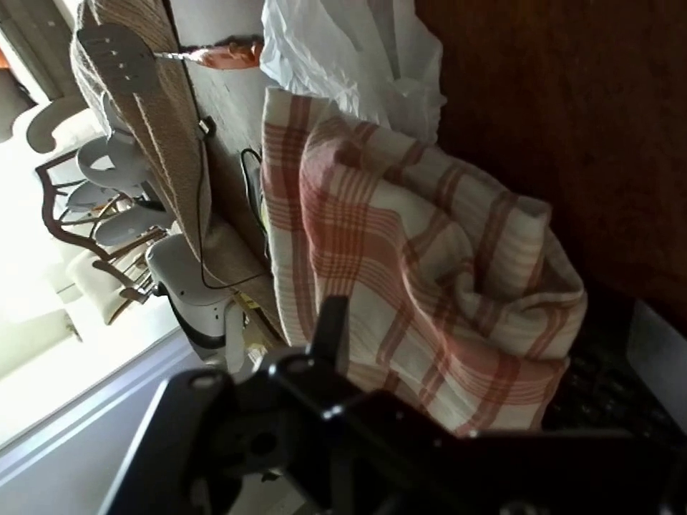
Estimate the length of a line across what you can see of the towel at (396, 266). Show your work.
Real size ≈ 17.0 cm
Edges: (266, 204), (568, 349)
Size in pixels = √((568 - 266)² + (349 - 204)²) = 335 px
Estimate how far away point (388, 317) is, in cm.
26.7
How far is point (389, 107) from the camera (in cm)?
26.0
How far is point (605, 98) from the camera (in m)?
0.194
